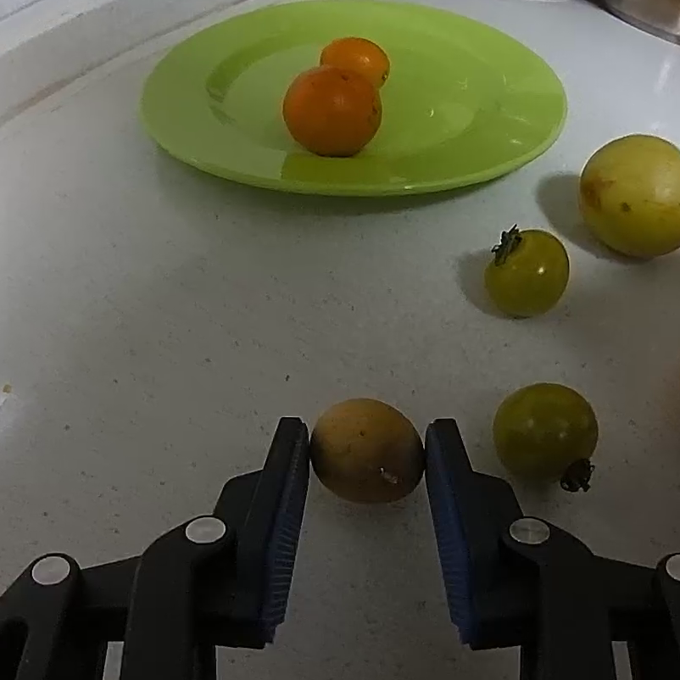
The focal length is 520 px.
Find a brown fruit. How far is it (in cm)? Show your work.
Pixel: (366, 450)
Opposite edges: (367, 398), (367, 504)
Size in pixels = 504 - 398 = 106 px
True size: about 2.5 cm
Depth = focal length * true size / size in pixels = 520 * 2.5 / 106 = 12.3 cm
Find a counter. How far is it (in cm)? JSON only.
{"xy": [76, 336], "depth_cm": 16.3}
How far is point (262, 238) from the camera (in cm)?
19.6
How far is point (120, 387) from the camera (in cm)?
15.2
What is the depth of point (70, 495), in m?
0.13
